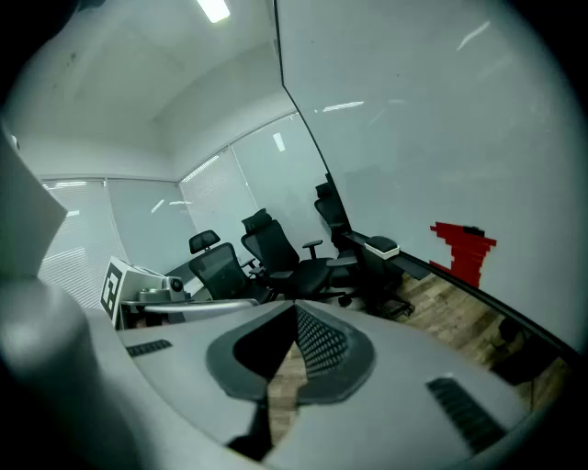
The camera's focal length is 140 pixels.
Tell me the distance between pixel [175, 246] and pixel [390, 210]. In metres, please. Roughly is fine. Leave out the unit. 1.86
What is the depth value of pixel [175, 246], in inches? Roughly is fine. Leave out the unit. 50
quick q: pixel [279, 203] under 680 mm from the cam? No.
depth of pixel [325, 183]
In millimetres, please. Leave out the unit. 1456
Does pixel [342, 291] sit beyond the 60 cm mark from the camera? Yes.
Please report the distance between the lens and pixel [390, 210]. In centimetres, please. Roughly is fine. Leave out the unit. 29
